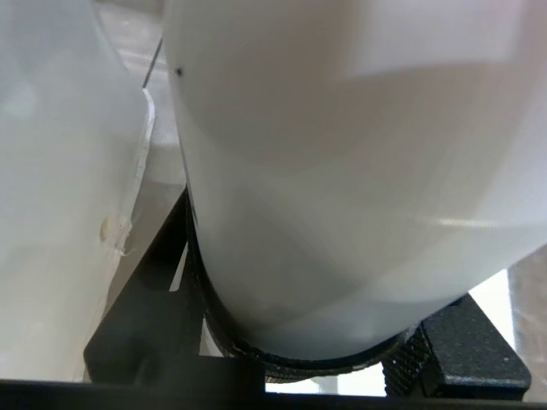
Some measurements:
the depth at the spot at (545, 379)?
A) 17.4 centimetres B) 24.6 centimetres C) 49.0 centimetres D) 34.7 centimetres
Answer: B
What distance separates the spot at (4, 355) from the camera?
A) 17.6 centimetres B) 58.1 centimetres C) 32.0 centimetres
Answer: A
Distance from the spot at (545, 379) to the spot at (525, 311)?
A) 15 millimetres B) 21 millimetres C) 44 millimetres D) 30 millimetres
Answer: C
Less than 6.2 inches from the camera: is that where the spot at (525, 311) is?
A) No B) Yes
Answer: A
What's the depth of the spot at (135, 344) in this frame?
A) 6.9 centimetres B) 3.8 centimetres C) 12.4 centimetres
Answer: A
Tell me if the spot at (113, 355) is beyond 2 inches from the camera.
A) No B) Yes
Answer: B
